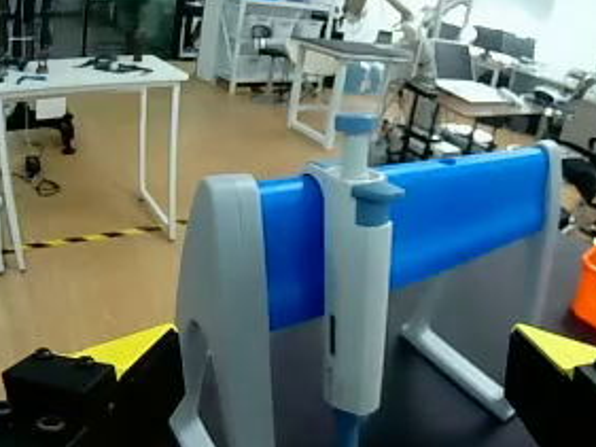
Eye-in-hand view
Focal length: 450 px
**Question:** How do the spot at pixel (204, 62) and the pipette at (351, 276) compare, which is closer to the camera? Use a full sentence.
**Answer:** Of the two, the spot at pixel (204, 62) and the pipette at (351, 276), the one nearest the camera is the pipette at (351, 276).

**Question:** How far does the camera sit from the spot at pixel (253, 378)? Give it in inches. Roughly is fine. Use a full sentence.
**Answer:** The camera is separated from the spot at pixel (253, 378) by 8 in.

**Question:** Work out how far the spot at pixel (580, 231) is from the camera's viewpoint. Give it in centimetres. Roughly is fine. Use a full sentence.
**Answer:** In this image, the depth of the spot at pixel (580, 231) is roughly 252 cm.

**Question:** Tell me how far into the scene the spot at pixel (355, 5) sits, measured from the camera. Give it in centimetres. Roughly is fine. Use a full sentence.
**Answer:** The spot at pixel (355, 5) is at a depth of 271 cm.

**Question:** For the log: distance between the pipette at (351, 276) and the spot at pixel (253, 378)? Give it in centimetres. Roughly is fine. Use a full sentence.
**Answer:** The pipette at (351, 276) and the spot at pixel (253, 378) sit about 7 cm from each other.

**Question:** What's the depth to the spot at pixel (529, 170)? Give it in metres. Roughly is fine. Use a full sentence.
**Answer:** The depth of the spot at pixel (529, 170) is 0.31 m.

